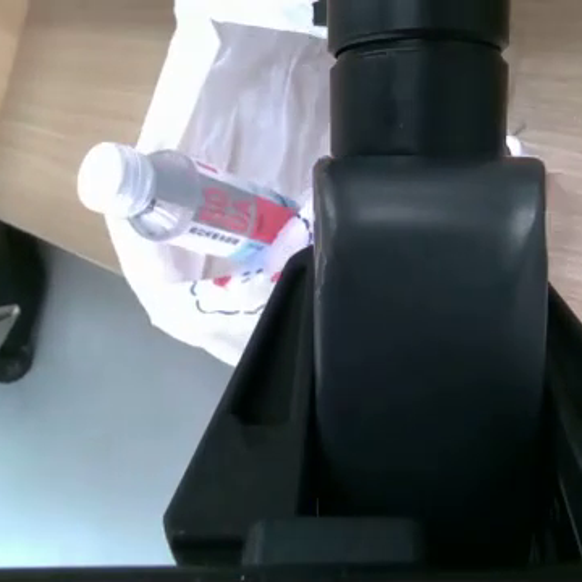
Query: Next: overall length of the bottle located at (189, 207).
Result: 12.6 centimeters
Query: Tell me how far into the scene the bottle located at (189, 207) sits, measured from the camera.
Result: 31.3 centimeters
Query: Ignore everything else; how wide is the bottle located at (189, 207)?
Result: 5.3 centimeters
